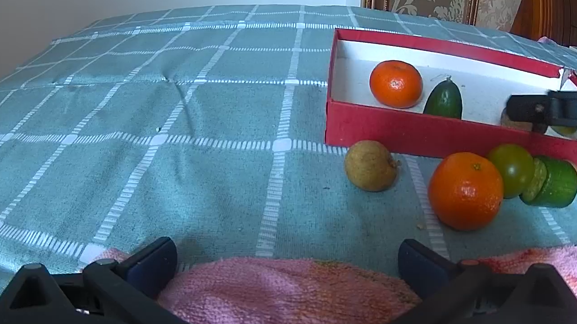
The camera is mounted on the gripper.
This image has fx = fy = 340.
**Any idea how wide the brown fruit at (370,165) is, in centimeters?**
2.8

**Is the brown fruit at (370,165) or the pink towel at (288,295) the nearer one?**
pink towel

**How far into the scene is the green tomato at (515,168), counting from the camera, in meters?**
0.170

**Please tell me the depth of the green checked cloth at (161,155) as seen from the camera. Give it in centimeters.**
21.7

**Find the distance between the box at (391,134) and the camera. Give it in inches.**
8.3

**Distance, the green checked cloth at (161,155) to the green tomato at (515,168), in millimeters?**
228

